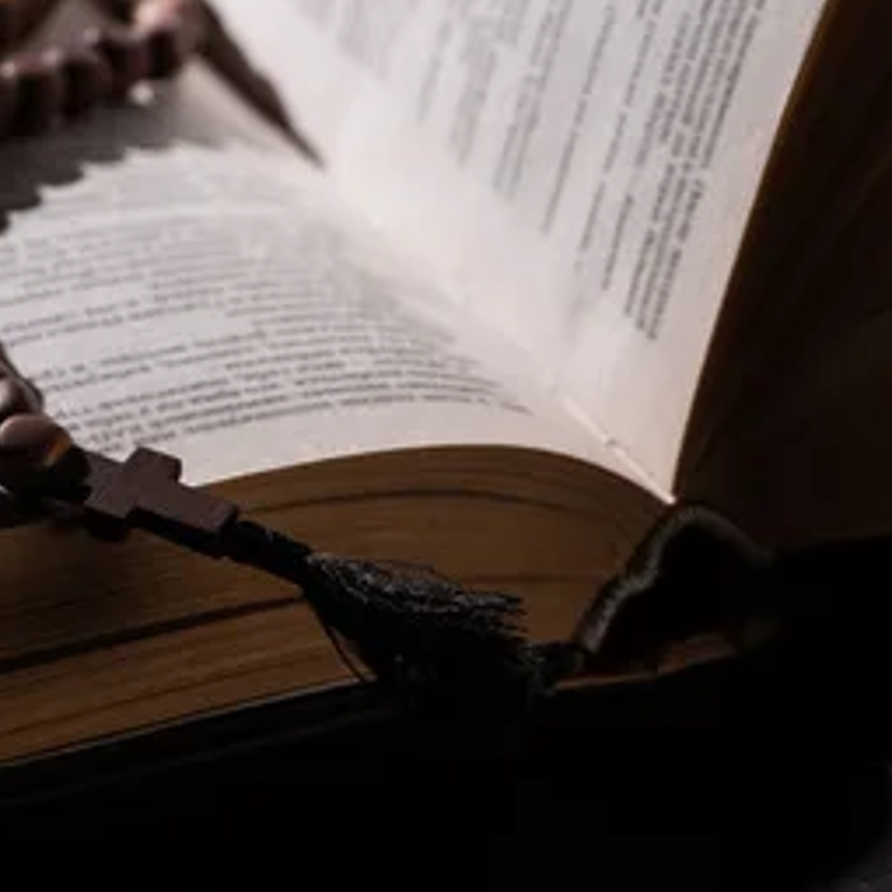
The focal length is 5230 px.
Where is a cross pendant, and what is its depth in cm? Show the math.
Pixel: (155, 501)
Edge pixels: (89, 480), (229, 526)
Size in the image = √((229 − 89)² + (526 − 480)²) = 147 px
True size ≈ 2.2 cm
Depth = focal length × true size ÷ size in the image = 5230 × 2.2 ÷ 147 = 78.3 cm
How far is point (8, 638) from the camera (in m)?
0.797
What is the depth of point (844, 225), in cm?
83.8
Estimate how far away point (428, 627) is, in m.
0.790
